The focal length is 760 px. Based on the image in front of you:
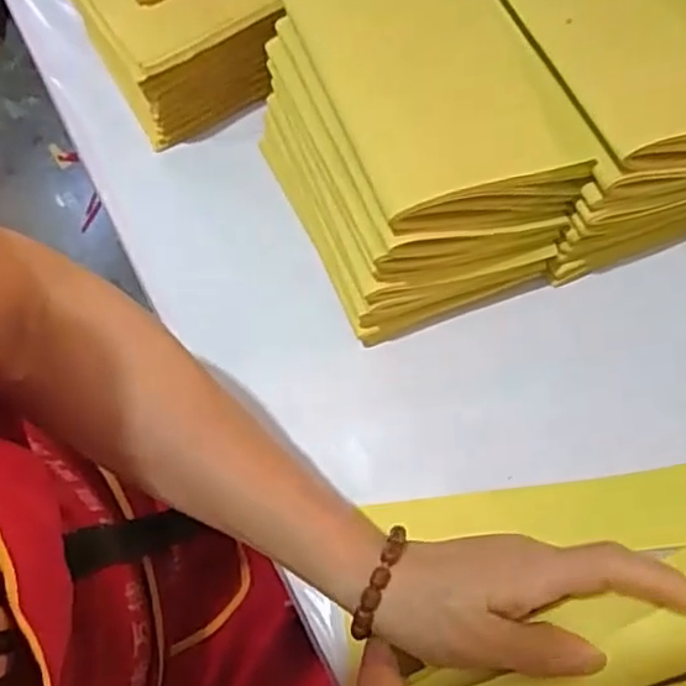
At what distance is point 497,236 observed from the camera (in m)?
0.404

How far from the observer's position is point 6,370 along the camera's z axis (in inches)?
12.21

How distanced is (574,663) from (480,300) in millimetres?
211

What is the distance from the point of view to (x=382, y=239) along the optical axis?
37.0cm

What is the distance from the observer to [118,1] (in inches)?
18.52

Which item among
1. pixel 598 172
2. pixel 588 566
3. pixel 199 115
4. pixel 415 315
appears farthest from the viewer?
pixel 199 115

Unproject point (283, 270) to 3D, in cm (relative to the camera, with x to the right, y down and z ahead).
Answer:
(-3.8, -4.7, 50.0)

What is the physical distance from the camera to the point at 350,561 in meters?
0.326

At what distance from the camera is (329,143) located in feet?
1.382

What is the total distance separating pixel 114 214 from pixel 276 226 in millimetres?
108

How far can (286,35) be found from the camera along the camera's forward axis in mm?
435

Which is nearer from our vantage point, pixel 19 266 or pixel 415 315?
pixel 19 266

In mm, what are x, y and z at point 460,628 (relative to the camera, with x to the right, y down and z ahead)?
(48, 117, 305)

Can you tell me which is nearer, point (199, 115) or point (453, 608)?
point (453, 608)

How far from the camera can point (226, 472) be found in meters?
0.325

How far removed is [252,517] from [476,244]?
18.3cm

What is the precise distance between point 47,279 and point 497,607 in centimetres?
22.6

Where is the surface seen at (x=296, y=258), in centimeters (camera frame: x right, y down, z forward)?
(-3.0, -5.4, 50.0)

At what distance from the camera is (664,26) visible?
41.1cm

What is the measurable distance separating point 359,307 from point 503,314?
9.8 cm

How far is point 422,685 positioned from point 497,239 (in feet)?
0.738

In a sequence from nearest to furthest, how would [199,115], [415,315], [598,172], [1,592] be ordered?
[1,592] → [598,172] → [415,315] → [199,115]

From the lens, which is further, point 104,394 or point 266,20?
point 266,20
